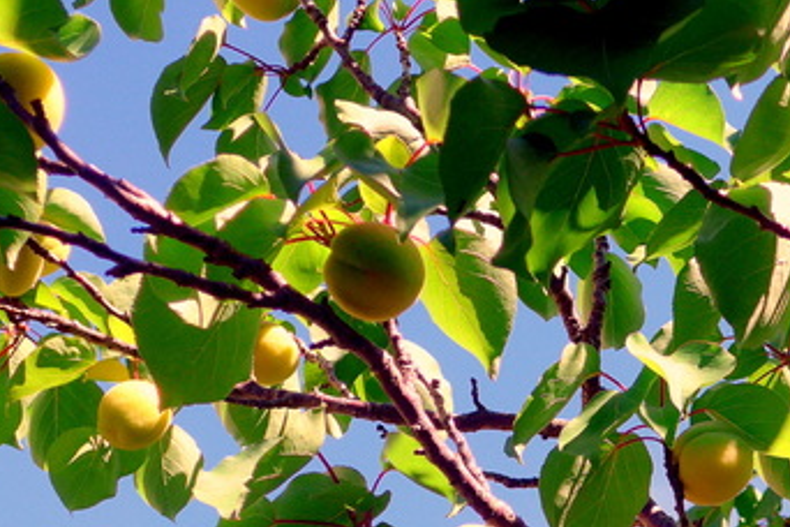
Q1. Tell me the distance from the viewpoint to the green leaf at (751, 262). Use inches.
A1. Depth: 26.8 inches.

